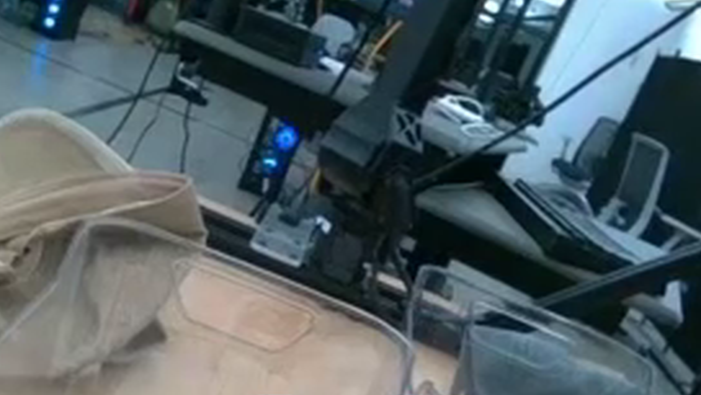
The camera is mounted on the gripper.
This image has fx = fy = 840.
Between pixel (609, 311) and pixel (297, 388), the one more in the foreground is pixel (297, 388).
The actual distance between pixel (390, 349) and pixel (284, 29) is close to 673 mm.
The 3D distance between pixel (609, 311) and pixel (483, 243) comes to 295 mm.
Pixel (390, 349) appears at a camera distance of 693 mm.
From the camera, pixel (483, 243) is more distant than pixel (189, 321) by 522 mm.
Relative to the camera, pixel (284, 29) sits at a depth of 1241 mm.
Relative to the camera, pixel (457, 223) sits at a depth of 1119 mm.
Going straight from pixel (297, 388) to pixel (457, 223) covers 592 mm.
